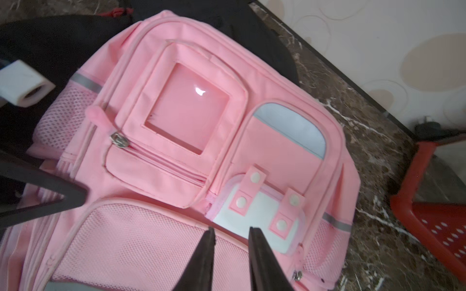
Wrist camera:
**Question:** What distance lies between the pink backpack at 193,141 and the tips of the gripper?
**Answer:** I estimate 11.8 centimeters.

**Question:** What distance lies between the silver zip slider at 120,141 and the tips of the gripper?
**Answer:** I estimate 13.8 centimeters.

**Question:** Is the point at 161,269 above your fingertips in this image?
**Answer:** No.

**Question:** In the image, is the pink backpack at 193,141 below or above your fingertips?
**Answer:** The pink backpack at 193,141 appears above the fingertips in the image.

